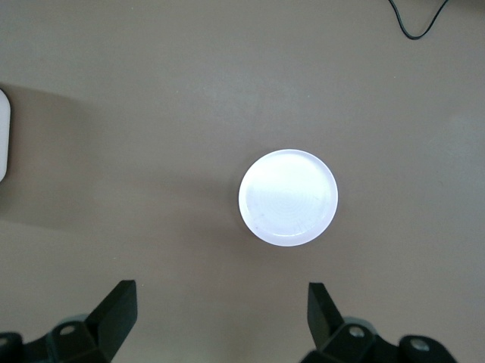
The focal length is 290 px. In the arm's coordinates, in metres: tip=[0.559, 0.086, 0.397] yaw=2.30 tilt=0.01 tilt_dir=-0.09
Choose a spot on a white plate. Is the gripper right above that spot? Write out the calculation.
White plate: at (289, 193)
Going straight down, the gripper lands at: (238, 187)
Offset right in the image ~ 0.095 m
Offset up in the image ~ -0.010 m
Image right, in the arm's axes = (cos(yaw), sin(yaw)) = (cos(2.30), sin(2.30)) = (-0.666, 0.746)
Image up, in the arm's axes = (-sin(yaw), cos(yaw)) = (-0.746, -0.666)
Move = offset right * image right + offset up * image up = 0.095 * (-0.666, 0.746) + (-0.010) * (-0.746, -0.666) = (-0.056, 0.078) m
Goal = tip + move = (0.559, 0.086) + (-0.056, 0.078) = (0.503, 0.164) m
Distance to move = sqrt((-0.056)**2 + 0.078**2) = 0.096 m
Lined up (within 0.02 m)? 0.096 >= 0.02, so no
